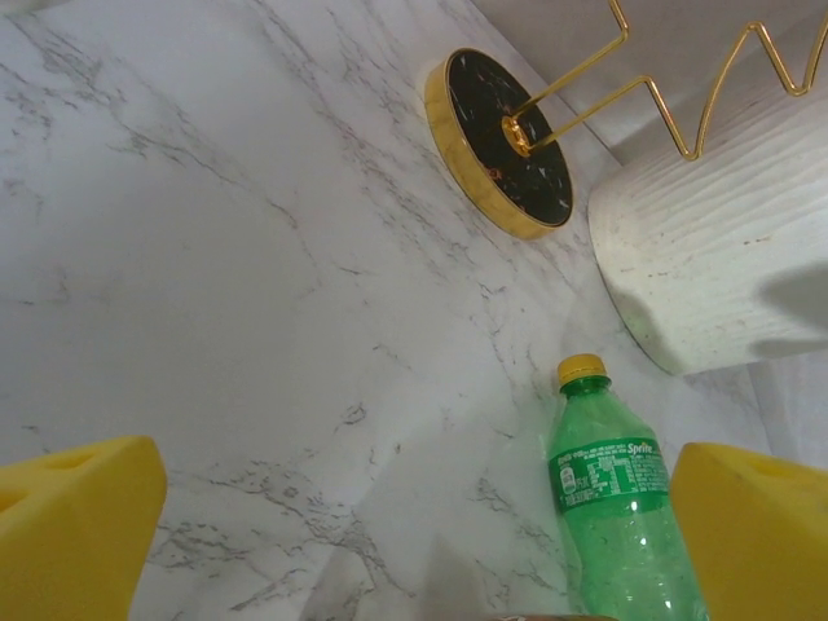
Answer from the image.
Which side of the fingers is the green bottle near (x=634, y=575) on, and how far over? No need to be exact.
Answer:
right: 0.11 metres
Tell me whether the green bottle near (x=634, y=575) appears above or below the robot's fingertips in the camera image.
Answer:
below
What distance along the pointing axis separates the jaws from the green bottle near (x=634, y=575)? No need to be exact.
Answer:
0.09 metres
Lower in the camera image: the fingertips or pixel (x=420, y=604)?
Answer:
pixel (x=420, y=604)
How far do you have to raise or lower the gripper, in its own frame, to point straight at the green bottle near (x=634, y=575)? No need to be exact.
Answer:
down: 0.17 metres
